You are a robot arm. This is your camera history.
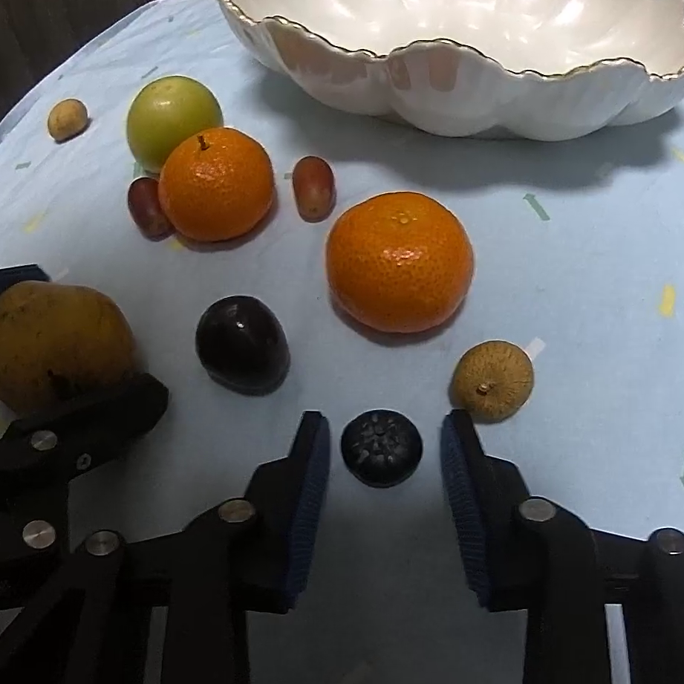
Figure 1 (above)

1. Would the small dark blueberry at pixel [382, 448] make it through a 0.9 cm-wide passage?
no
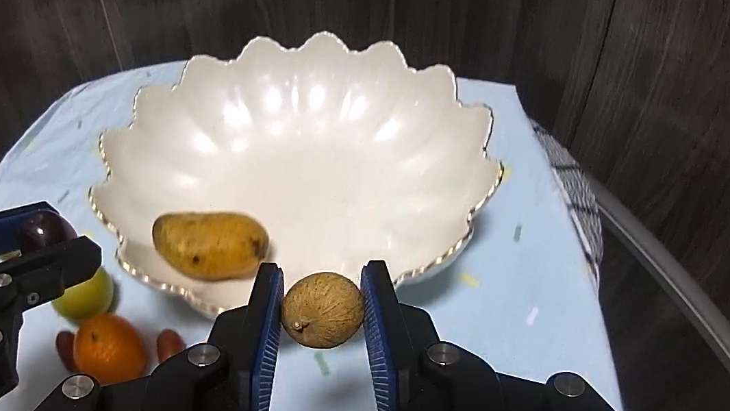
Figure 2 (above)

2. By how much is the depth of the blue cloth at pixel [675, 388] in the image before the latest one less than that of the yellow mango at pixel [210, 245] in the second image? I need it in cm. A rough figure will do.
11 cm
